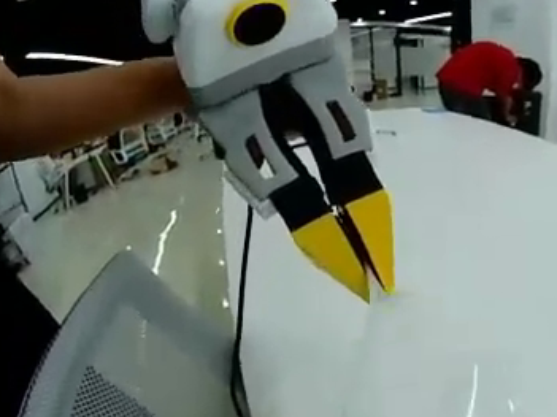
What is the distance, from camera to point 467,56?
1806mm

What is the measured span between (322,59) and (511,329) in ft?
1.057

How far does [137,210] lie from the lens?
368.0 centimetres

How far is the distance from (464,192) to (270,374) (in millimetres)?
537

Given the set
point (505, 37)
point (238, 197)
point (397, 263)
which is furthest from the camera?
point (505, 37)

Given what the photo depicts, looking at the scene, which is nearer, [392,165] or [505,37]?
[392,165]

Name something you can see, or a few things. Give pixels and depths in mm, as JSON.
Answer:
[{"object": "bag", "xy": [383, 384], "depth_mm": 260}]

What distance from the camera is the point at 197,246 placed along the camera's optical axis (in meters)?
2.477

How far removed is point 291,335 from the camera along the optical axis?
34.8 centimetres

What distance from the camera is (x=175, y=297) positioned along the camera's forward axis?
337mm

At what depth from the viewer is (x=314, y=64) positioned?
0.557ft

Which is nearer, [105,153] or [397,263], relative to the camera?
[397,263]

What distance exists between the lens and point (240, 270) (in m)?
0.488

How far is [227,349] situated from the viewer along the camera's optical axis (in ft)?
1.148

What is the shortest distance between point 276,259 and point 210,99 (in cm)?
36.2

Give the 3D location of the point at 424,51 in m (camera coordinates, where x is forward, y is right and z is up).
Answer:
(5.385, 2.414, 3.090)

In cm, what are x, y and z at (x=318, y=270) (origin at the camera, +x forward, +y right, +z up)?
(45.0, 5.4, -8.4)

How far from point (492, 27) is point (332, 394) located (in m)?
3.321
